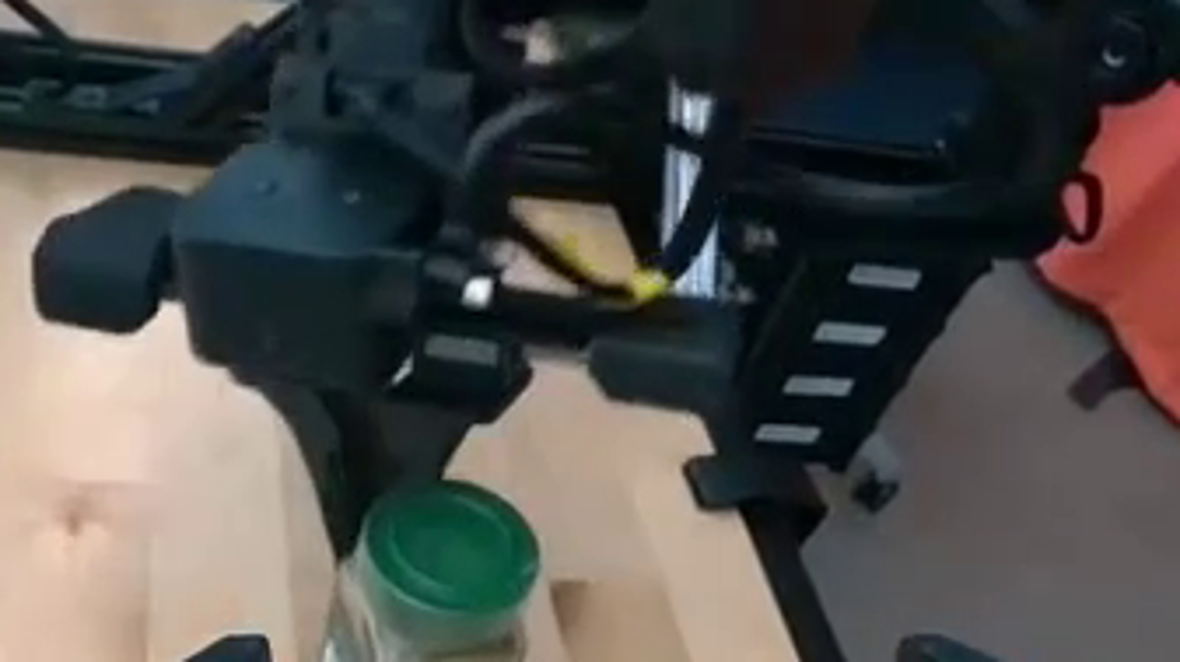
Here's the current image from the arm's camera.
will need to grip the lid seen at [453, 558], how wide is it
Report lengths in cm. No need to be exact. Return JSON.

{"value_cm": 4}

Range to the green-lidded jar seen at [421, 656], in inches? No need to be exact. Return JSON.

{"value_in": 11}

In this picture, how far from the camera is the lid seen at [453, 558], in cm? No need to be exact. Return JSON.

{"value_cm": 28}

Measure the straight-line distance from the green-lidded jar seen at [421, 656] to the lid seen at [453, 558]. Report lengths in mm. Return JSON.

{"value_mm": 25}

